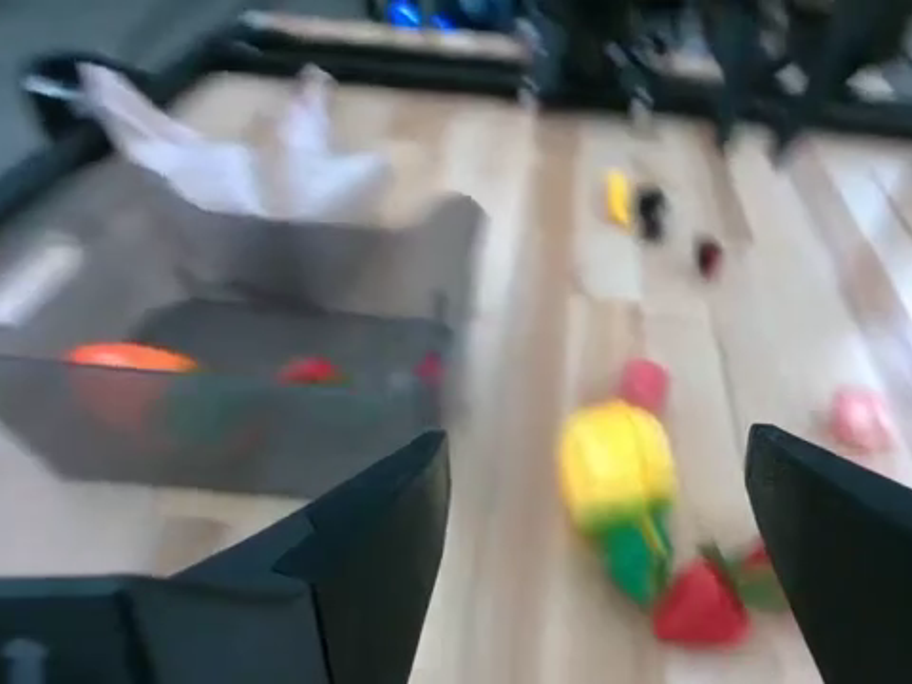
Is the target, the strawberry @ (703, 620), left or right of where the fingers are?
right
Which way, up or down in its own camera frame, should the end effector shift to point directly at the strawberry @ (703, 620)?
down
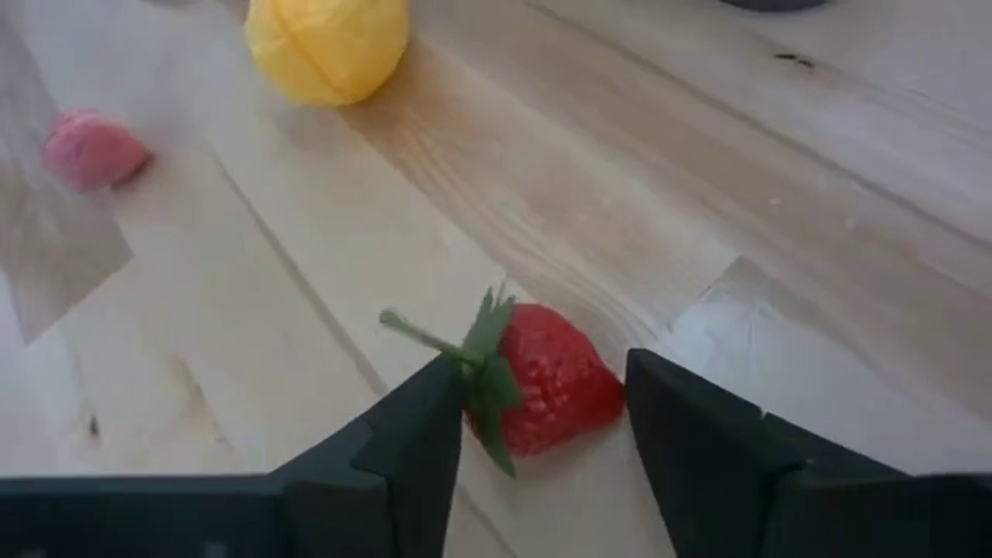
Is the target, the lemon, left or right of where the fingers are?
left
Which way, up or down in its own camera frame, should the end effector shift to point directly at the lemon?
up
